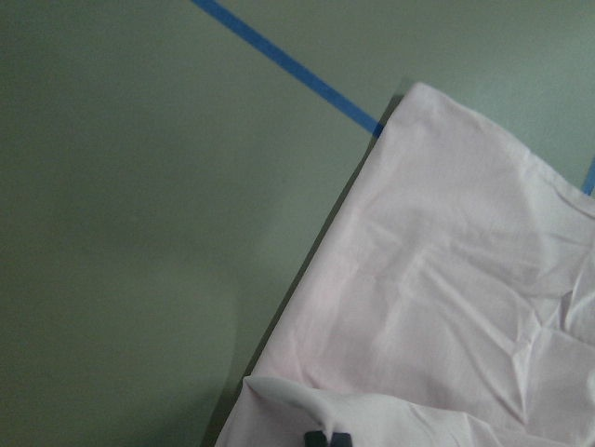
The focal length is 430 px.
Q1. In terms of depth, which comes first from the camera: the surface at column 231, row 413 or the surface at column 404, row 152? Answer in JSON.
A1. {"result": "surface at column 231, row 413"}

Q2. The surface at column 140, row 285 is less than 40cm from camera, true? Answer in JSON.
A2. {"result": true}

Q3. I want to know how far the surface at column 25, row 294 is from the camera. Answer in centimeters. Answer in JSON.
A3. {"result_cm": 23.2}

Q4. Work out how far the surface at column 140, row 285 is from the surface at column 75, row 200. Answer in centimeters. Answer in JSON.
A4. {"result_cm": 6.0}

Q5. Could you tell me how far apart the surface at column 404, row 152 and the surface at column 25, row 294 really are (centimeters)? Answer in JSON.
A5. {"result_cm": 24.6}

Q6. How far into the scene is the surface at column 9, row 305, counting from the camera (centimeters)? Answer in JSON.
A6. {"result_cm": 23.0}

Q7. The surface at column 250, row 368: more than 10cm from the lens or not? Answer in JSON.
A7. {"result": true}

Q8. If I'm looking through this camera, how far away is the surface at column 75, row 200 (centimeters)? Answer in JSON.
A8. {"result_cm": 24.4}

